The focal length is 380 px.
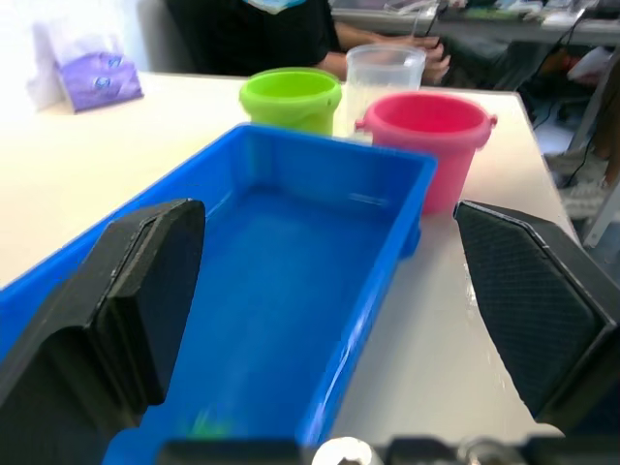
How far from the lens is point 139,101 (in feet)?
2.174

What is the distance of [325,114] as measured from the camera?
0.395 metres

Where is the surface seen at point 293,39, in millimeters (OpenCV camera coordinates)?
(-29, -417, 818)

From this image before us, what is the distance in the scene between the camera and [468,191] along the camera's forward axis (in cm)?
39.3

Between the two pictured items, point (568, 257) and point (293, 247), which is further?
point (293, 247)

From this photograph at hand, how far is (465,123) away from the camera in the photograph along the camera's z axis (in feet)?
1.173

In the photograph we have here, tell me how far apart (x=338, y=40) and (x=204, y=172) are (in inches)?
28.09

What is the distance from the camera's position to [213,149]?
0.327 meters

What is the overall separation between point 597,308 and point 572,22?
1178 mm

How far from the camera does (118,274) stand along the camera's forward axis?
60mm

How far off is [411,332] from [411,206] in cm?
8.5

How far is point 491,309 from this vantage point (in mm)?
81

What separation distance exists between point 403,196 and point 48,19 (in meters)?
0.646

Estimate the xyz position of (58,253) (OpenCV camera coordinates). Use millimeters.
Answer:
(-148, 13, 226)

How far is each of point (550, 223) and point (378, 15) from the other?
3.866 ft

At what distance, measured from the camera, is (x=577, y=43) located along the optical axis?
36.68 inches

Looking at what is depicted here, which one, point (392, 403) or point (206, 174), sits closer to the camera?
point (392, 403)

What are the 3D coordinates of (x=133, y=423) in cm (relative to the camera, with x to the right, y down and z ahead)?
(-3.1, 3.4, 6.7)

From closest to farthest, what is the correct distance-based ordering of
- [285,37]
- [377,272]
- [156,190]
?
[377,272], [156,190], [285,37]

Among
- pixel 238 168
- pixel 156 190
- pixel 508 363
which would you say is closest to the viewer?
pixel 508 363

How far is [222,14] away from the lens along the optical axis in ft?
2.704

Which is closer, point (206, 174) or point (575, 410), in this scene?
point (575, 410)

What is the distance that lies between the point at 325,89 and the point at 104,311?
41.8 centimetres
